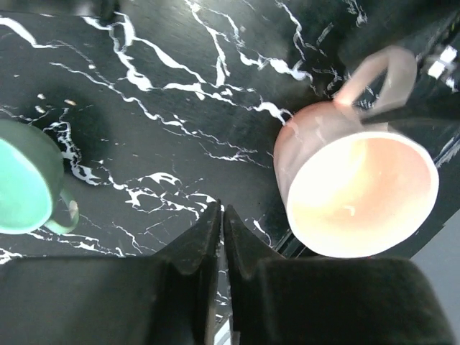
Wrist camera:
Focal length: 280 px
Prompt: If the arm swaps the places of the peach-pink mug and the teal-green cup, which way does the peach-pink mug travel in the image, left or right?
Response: Left

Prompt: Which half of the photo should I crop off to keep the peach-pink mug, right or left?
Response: Left

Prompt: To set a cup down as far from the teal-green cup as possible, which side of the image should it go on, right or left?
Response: Right

